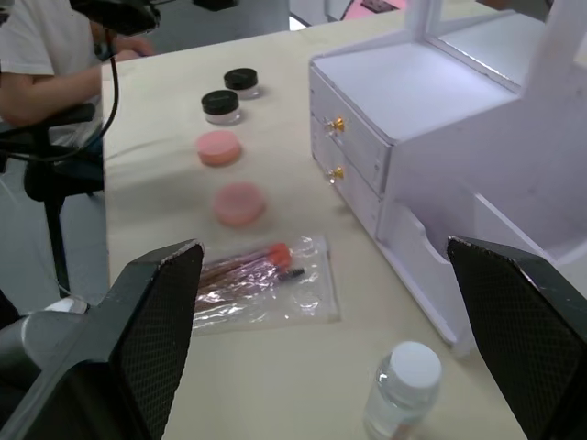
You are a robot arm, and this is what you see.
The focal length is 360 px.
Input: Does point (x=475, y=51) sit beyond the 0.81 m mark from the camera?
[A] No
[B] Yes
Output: A
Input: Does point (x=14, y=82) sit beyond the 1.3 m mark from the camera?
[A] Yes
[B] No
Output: B
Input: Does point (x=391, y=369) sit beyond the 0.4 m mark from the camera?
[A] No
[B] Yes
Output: A
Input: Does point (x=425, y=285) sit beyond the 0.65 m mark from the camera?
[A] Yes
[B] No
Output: B
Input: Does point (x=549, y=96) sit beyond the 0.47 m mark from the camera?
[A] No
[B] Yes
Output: A
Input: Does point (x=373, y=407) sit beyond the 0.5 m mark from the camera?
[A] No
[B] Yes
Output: A
